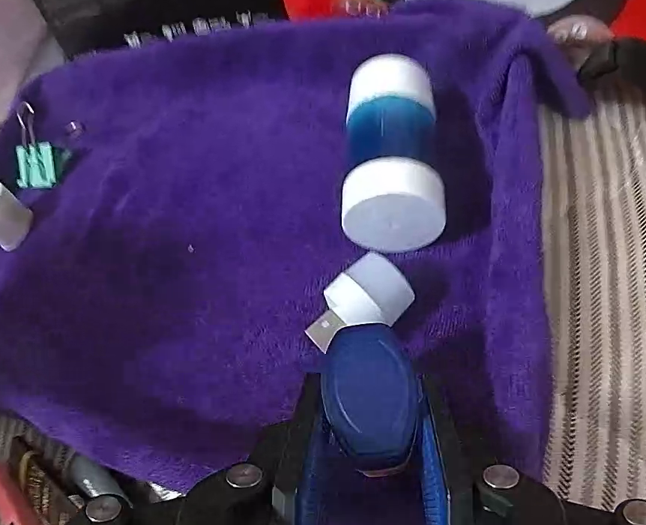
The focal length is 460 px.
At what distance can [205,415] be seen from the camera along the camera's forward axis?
15.5 centimetres

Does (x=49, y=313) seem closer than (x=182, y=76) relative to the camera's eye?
Yes

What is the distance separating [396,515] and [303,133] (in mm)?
167

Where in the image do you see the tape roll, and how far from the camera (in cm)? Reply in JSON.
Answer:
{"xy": [1, 215], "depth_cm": 21.9}

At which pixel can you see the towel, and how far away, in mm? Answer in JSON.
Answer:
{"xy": [184, 241], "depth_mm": 198}

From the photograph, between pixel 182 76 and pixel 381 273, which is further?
pixel 182 76

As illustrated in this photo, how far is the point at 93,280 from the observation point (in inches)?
7.95

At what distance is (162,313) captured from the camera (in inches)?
7.16

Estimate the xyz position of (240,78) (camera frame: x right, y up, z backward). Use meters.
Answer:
(-0.047, 0.100, -0.236)

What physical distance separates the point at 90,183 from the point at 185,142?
6.4cm

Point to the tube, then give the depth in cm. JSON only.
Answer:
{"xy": [392, 151], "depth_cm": 15.0}

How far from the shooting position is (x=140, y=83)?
256mm

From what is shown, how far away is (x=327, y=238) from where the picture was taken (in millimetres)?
180

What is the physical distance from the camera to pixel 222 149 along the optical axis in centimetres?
22.2

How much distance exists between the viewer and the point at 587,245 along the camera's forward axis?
0.514 feet

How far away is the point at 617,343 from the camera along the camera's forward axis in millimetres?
135

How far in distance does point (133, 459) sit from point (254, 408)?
0.047 m

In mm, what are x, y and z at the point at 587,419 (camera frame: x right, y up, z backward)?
(85, -51, -126)

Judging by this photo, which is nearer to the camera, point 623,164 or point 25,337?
point 623,164

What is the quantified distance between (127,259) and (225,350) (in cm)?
7.4

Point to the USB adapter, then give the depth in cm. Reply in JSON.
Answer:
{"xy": [364, 301], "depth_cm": 13.9}
